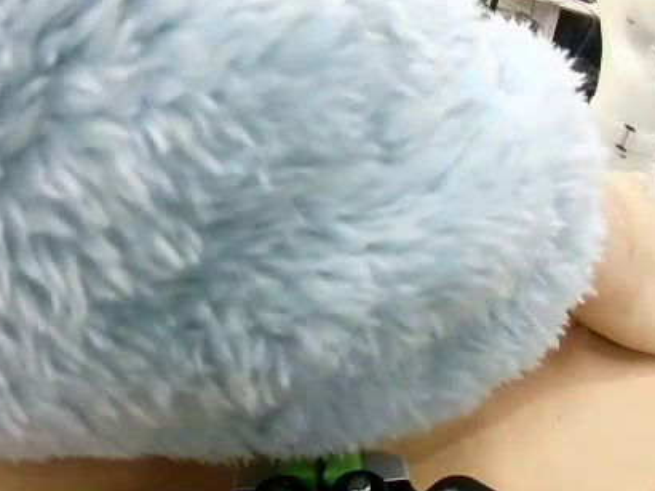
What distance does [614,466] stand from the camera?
0.171m

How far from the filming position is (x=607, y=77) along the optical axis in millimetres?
652

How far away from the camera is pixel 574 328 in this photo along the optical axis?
22.5cm

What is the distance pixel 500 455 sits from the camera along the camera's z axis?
172 mm

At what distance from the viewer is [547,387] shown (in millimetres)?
198

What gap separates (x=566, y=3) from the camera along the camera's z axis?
1.922 m

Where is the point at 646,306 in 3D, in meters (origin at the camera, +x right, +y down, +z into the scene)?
(0.126, 0.023, 0.204)

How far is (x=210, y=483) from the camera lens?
0.491 feet

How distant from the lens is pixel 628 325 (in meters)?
0.206

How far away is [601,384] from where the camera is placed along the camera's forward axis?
0.202m
